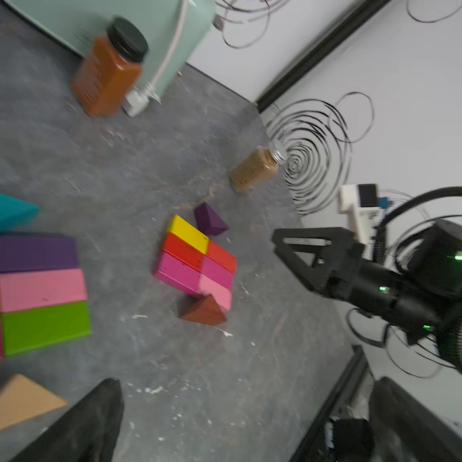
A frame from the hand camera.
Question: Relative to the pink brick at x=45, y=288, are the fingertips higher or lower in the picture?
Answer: lower

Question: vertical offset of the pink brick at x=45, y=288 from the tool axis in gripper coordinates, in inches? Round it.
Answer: 2 inches down

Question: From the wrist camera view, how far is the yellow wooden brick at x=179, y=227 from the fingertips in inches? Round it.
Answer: 12 inches

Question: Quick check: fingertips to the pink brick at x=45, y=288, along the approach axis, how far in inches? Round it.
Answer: 5 inches

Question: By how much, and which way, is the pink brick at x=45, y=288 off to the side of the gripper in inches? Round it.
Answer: 7 inches to the left

